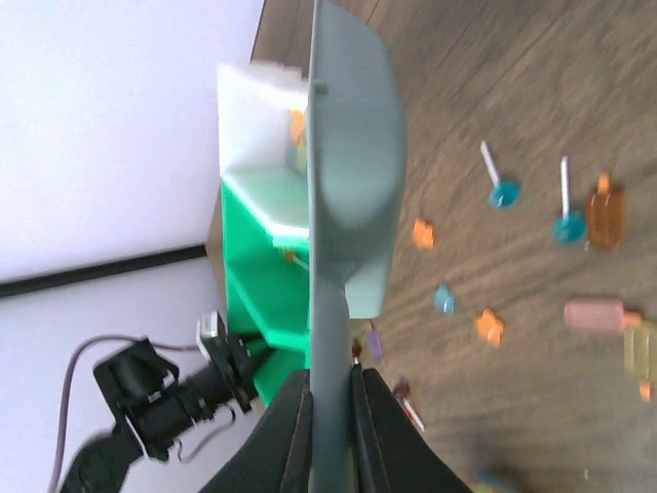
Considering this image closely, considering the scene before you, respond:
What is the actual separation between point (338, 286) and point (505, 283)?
7.26 inches

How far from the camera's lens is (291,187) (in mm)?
397

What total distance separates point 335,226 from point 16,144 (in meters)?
0.610

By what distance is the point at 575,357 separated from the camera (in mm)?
217

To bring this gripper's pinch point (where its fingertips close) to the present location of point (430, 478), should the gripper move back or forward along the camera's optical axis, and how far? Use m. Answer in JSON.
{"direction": "back", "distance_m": 0.043}

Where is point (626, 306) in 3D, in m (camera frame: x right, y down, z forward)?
(0.144, 0.029, 0.190)

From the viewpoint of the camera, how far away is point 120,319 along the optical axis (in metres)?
0.873

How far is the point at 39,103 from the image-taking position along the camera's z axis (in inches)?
19.16

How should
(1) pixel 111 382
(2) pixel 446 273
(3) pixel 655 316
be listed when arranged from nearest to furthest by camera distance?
(3) pixel 655 316
(2) pixel 446 273
(1) pixel 111 382

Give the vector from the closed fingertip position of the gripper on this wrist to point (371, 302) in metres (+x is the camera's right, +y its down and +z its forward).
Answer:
(0.013, -0.016, 0.035)

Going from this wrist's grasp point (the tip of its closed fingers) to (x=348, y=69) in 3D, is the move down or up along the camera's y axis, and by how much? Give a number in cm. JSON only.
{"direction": "up", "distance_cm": 8.0}

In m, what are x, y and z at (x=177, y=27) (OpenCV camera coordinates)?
(-0.177, -0.259, 0.469)

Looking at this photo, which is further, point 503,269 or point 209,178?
point 209,178

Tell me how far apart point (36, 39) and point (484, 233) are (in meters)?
0.488

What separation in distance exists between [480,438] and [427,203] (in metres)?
0.176

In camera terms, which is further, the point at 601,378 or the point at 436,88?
the point at 436,88

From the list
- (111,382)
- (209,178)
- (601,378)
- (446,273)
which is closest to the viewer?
(601,378)

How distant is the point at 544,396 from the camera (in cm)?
23.9

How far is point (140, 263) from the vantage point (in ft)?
3.042

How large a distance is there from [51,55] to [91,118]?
4.11 inches

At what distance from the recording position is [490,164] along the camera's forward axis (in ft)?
0.782

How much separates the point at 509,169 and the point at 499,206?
0.022 m

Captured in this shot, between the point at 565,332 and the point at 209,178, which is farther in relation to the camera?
the point at 209,178

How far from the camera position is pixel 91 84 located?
0.492 metres

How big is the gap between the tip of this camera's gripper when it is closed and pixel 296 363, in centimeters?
45.4

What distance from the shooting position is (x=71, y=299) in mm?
857

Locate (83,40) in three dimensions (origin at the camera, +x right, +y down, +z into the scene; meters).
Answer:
(-0.270, -0.229, 0.440)
